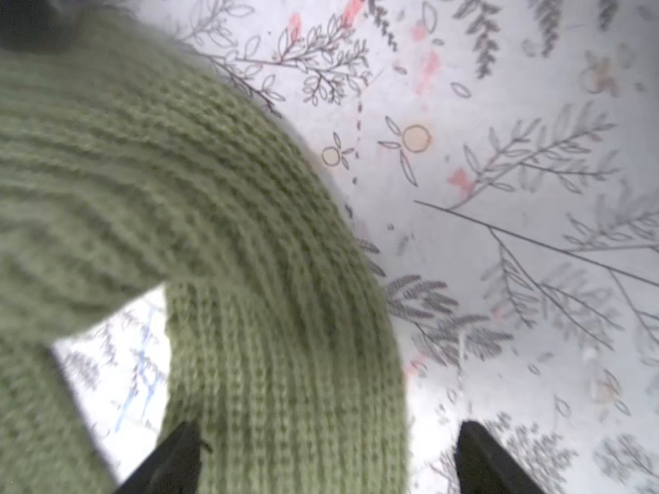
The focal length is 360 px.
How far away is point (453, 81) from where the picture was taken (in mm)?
112

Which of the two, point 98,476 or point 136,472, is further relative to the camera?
point 98,476

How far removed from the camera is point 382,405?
0.13 meters

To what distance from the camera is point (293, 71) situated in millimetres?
112

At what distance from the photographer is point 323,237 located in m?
0.12

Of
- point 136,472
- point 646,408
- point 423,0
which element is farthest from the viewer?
point 646,408

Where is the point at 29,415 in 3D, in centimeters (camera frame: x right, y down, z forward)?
(-11.0, 5.8, 13.5)

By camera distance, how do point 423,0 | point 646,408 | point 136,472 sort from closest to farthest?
point 136,472 < point 423,0 < point 646,408

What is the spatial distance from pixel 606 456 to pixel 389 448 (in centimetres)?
8.1

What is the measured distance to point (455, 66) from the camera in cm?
11.1

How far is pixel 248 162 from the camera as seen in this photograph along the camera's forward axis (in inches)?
4.53

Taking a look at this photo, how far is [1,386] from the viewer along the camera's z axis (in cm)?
13.2

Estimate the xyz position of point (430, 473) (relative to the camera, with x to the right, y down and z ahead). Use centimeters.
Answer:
(3.8, 7.9, 14.0)

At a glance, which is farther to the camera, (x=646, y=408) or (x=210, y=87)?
(x=646, y=408)

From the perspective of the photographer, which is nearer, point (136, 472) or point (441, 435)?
point (136, 472)

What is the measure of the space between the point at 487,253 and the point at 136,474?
0.367 ft

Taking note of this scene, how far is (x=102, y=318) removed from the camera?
0.419ft

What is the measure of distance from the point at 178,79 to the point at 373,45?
61mm

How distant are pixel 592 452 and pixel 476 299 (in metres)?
0.07

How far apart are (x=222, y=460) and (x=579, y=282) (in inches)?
5.36

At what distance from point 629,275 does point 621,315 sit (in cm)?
1.3

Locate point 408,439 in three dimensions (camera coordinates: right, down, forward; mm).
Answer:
(29, 66, 137)

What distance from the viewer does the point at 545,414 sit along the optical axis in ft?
0.44
